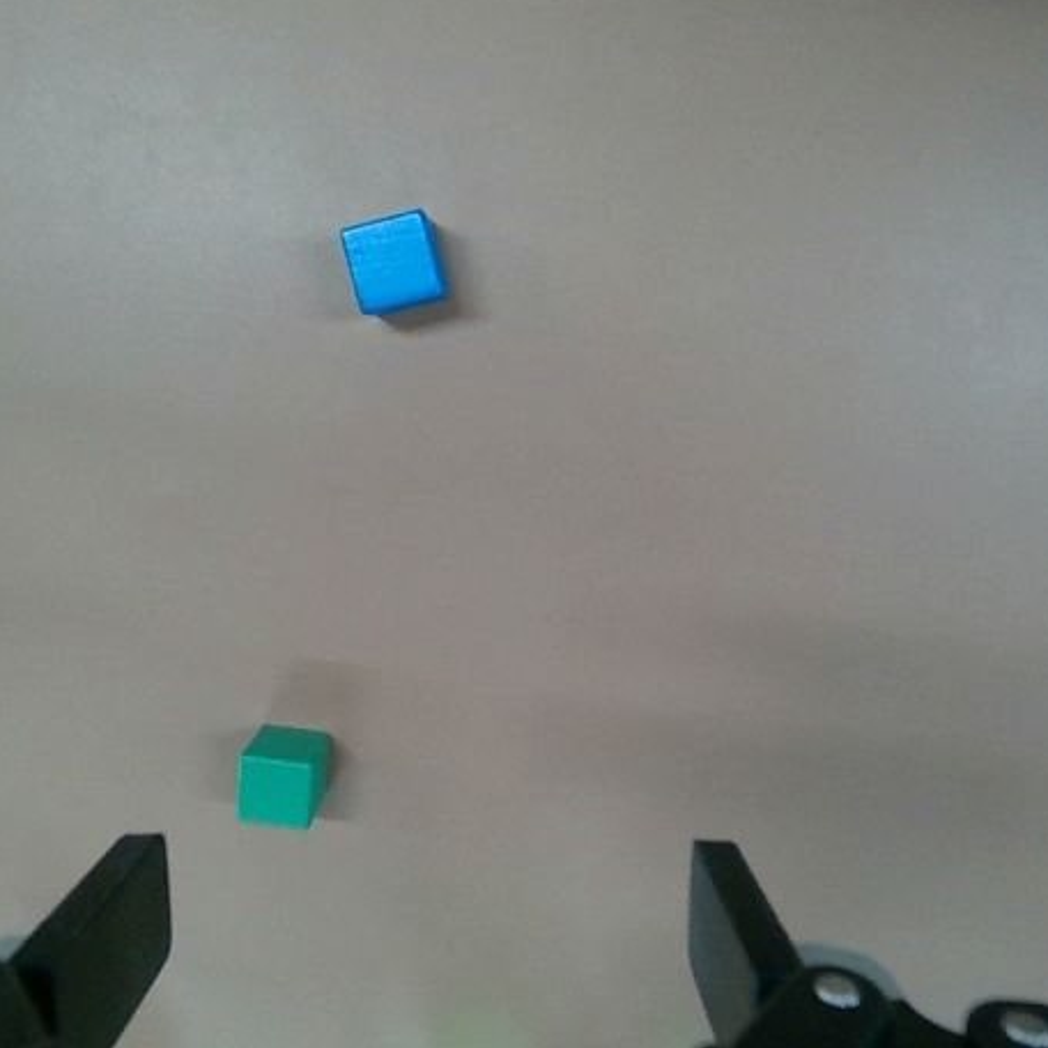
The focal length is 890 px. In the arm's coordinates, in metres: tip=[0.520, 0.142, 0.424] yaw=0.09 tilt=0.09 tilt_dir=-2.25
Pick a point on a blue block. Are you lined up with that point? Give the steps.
Blue block: pixel (394, 263)
Spot straight below the gripper: (512, 517)
Error right in the picture ~ -0.063 m
Error up in the picture ~ 0.153 m
Picture right, in the arm's axes = (cos(yaw), sin(yaw)) = (cos(0.09), sin(0.09)) = (0.996, 0.090)
Picture up, in the arm's axes = (-sin(yaw), cos(yaw)) = (-0.090, 0.996)
Move = error right * picture right + error up * picture up = -0.063 * (0.996, 0.090) + 0.153 * (-0.090, 0.996) = (-0.077, 0.147) m
Target = tip + move = (0.520, 0.142) + (-0.077, 0.147) = (0.443, 0.289) m
Length of the move = sqrt((-0.077)**2 + 0.147**2) = 0.166 m
Lined up (within 0.02 m)? 0.166 >= 0.02, so no
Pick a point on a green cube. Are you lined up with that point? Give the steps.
Green cube: pixel (286, 777)
Spot straight below the gripper: (512, 517)
Error right in the picture ~ -0.139 m
Error up in the picture ~ -0.154 m
Picture right, in the arm's axes = (cos(yaw), sin(yaw)) = (cos(0.09), sin(0.09)) = (0.996, 0.090)
Picture up, in the arm's axes = (-sin(yaw), cos(yaw)) = (-0.090, 0.996)
Move = error right * picture right + error up * picture up = -0.139 * (0.996, 0.090) + (-0.154) * (-0.090, 0.996) = (-0.125, -0.166) m
Target = tip + move = (0.520, 0.142) + (-0.125, -0.166) = (0.395, -0.024) m
Length of the move = sqrt((-0.125)**2 + (-0.166)**2) = 0.208 m
Lined up (within 0.02 m)? 0.208 >= 0.02, so no
